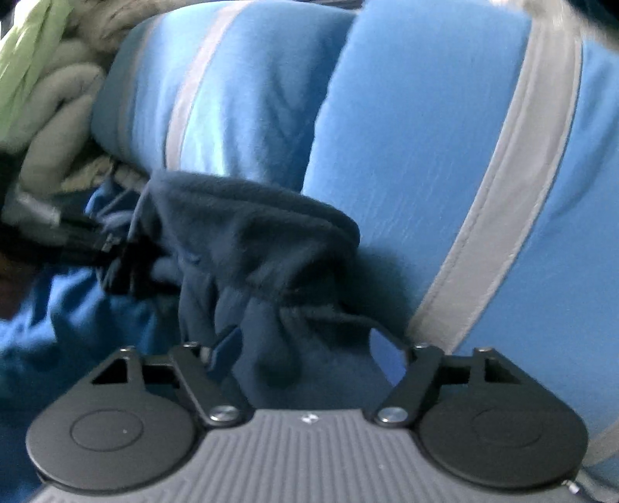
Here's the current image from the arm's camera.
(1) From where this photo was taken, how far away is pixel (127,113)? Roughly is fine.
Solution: Roughly 39 cm
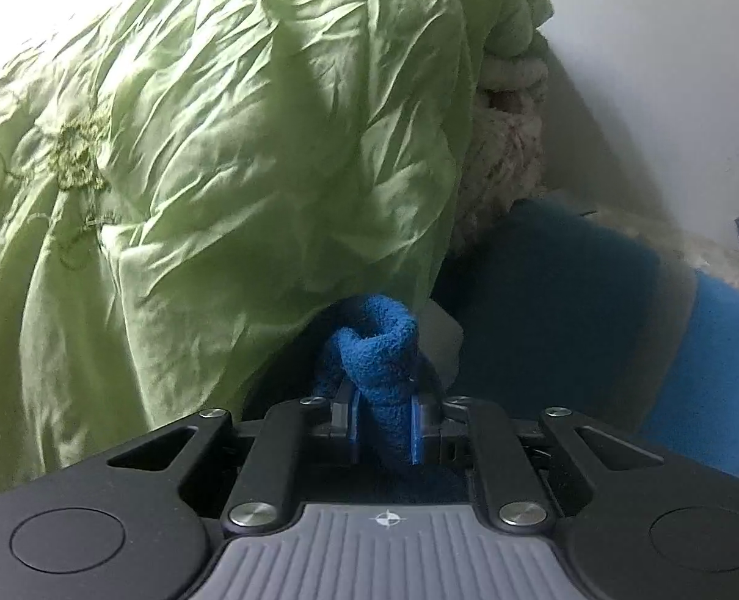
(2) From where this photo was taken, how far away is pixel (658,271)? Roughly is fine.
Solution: Roughly 37 cm
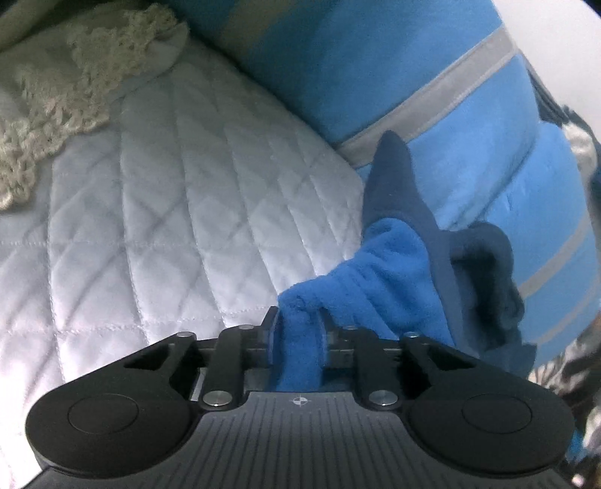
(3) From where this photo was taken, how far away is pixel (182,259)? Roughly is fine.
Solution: Roughly 14 cm
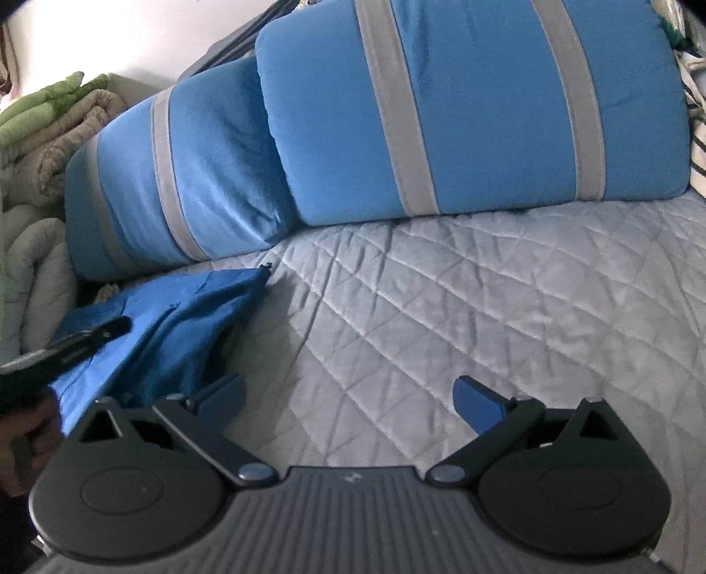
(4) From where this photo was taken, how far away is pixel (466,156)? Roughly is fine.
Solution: Roughly 33 cm
